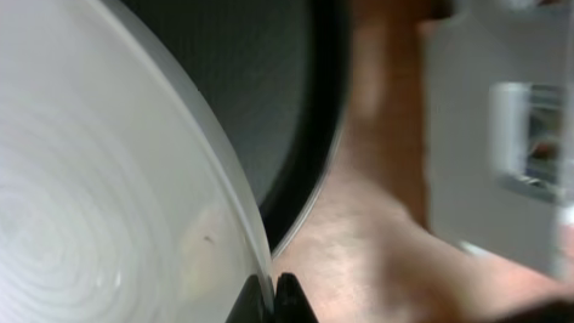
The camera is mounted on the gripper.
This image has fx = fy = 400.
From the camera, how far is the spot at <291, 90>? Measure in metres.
~0.245 m
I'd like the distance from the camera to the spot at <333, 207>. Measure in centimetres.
~28.0 cm
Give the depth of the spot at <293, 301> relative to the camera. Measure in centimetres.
~7.7 cm
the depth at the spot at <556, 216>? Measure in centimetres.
~21.3 cm
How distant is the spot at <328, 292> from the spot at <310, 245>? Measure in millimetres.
~43 mm
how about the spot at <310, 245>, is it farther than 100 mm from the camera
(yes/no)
yes
